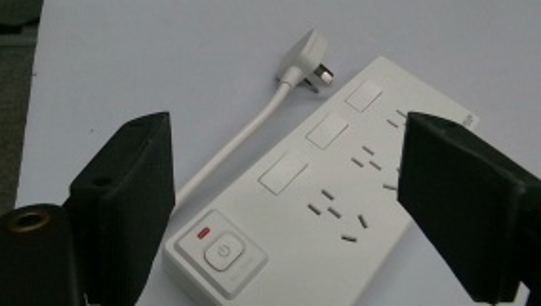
Q1. The plug @ x=305, y=67 to the small red light @ x=204, y=232, how far? Measure in cm. Roughly is fine.
A1. ~14 cm.

Q2. Could you estimate how far the surface at x=406, y=225 is from the camera? Measure in cm. Roughly is fine.
A2. ~23 cm.

Q3. Estimate how far from the lens the surface at x=338, y=244 is. Measure in cm. Roughly is fine.
A3. ~21 cm.

Q4. Between the surface at x=301, y=31 and the surface at x=505, y=44, what's the distance? Measure in cm. Roughly is fine.
A4. ~20 cm.

